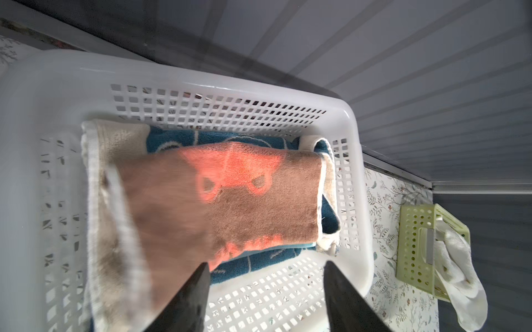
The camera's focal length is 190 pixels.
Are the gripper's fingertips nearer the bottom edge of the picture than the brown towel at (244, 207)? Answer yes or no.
Yes.
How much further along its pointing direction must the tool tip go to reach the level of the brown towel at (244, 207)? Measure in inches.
Roughly 5.2 in.
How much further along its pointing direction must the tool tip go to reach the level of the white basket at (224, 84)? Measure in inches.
Roughly 5.2 in.
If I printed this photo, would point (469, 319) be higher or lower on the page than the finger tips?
Point (469, 319) is lower in the photo.
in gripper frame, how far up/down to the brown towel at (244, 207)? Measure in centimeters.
The up/down offset of the brown towel at (244, 207) from the tool axis, in the gripper's frame, is 6.5 cm down.
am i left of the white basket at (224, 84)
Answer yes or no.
no
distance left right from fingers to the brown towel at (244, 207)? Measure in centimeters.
Should be 2.5 cm to the left.
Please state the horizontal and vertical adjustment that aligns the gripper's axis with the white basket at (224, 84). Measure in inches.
Shift 1.5 in to the left and 2.9 in up.
